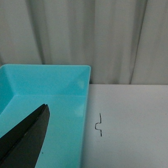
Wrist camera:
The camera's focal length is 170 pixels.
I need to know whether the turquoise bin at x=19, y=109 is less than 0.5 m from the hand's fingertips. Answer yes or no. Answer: Yes
